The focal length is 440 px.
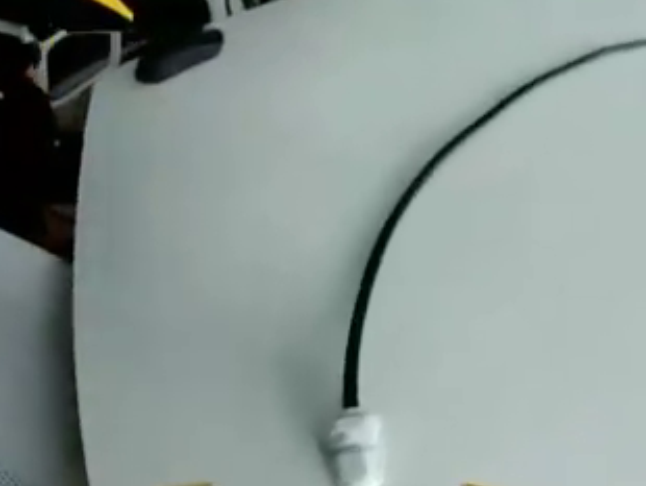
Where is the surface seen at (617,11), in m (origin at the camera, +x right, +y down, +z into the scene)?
(0.349, -0.285, 0.387)

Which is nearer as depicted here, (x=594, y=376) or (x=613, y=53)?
(x=594, y=376)

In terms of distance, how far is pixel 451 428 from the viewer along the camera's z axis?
6.47 inches

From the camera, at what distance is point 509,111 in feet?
0.934

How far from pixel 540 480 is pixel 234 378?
143mm

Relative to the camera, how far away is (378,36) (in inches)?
15.21

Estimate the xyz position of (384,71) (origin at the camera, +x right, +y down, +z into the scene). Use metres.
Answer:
(0.050, -0.140, 0.341)

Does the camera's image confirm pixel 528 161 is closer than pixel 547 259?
No

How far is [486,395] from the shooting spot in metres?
0.170

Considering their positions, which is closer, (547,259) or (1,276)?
(547,259)

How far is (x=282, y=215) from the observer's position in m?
0.257

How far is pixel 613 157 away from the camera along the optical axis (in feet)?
0.795

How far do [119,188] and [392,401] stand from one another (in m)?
0.253

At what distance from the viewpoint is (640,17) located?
1.234ft

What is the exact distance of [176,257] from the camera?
25.3cm

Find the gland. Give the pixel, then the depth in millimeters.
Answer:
[355,449], 148 millimeters

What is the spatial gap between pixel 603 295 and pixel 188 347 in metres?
0.211

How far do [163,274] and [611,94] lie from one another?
0.353m
